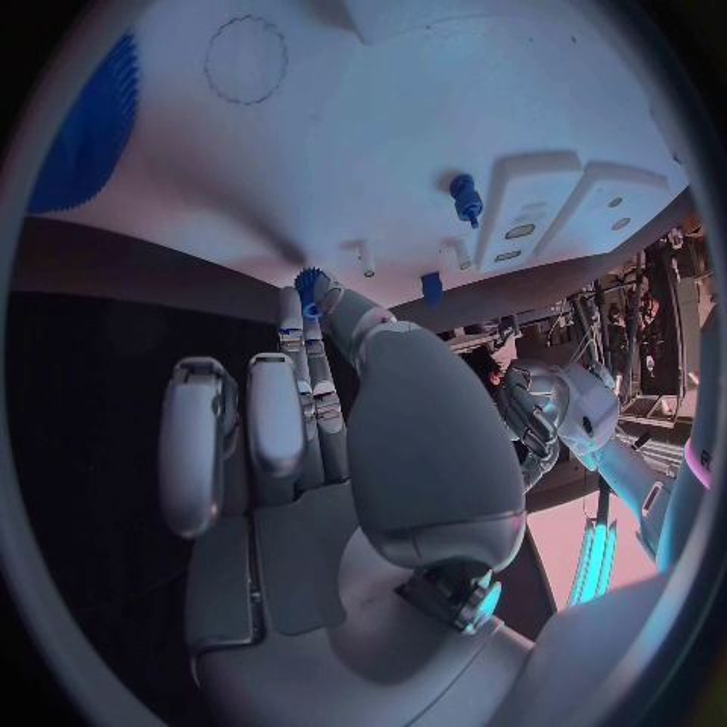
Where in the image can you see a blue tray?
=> I can't tell, because I don't see any blue tray.
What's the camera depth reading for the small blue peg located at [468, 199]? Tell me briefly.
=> From the lens, the small blue peg located at [468, 199] is about 7.9 cm away.
